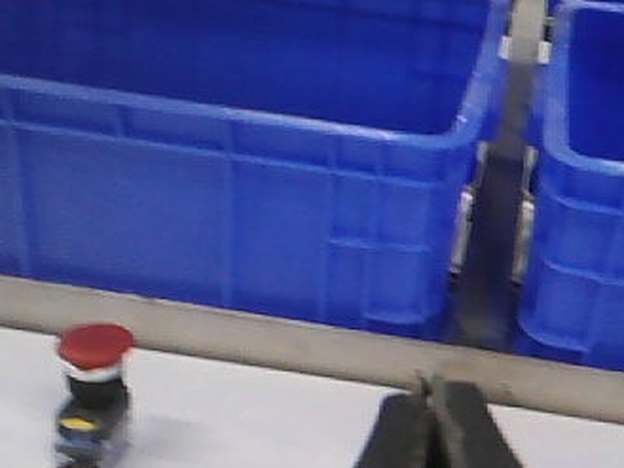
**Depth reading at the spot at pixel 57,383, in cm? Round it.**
About 60 cm

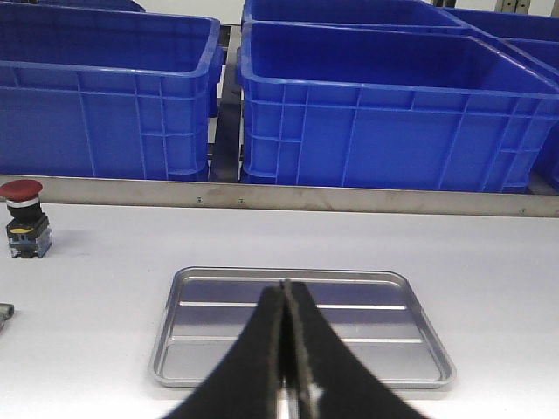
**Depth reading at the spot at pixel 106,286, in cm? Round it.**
About 42 cm

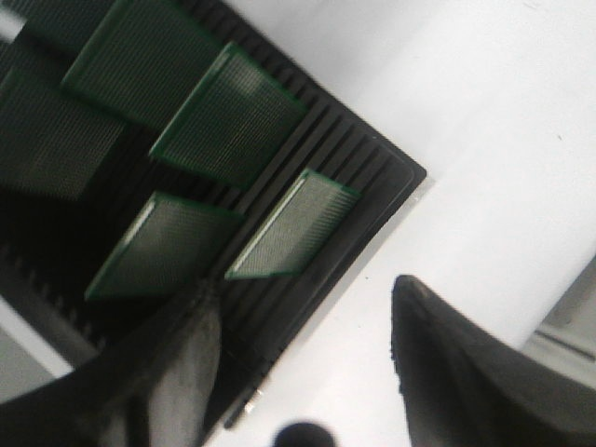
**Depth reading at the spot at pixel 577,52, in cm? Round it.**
About 28 cm

